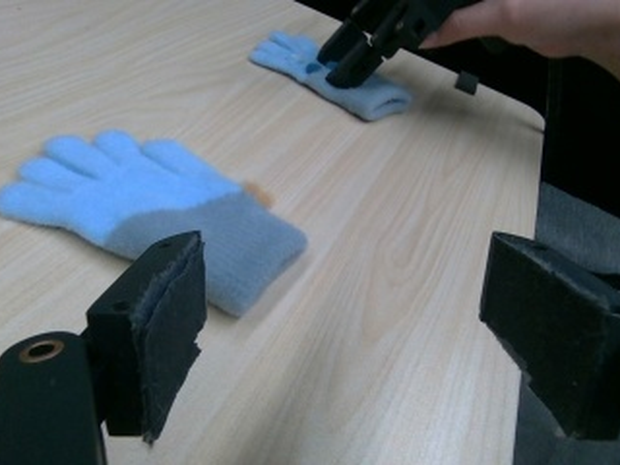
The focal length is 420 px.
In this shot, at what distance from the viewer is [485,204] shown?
11.07 inches

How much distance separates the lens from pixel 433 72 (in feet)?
1.392

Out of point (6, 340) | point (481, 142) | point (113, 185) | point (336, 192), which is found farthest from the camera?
point (481, 142)

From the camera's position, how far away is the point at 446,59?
503 mm

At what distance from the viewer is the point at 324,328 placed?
0.598 ft

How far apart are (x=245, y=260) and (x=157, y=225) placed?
0.040 m

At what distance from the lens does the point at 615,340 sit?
66mm

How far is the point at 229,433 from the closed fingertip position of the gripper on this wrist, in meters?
0.077

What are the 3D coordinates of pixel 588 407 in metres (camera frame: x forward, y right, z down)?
(0.070, 0.047, 0.029)

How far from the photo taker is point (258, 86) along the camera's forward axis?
315mm

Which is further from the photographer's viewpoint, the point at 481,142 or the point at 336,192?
the point at 481,142

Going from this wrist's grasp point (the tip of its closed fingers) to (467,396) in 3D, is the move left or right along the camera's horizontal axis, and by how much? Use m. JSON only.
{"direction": "right", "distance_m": 0.057}

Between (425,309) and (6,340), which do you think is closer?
(6,340)

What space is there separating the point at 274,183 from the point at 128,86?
123 millimetres

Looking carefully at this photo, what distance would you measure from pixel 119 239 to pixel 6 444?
0.442ft

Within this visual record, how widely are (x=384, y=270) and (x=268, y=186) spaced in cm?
8.0

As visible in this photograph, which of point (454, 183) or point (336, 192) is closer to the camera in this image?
point (336, 192)

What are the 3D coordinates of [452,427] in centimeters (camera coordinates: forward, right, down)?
(16.5, 5.6, 7.7)

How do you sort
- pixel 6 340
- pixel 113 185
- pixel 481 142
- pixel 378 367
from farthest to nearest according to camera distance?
pixel 481 142, pixel 113 185, pixel 378 367, pixel 6 340

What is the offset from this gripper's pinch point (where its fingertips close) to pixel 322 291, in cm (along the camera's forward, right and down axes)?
(8.3, -0.3, 2.0)

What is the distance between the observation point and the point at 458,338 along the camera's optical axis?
196 mm

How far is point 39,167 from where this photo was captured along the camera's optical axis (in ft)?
0.645

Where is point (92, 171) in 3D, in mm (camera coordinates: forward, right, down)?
(201, -105, -29)

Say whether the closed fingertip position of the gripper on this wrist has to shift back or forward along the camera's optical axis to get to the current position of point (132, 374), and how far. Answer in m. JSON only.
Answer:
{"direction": "back", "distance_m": 0.046}

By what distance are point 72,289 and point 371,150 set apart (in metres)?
0.203

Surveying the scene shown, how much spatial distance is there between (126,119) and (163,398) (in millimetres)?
216

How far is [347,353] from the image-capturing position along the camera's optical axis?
17.7 centimetres
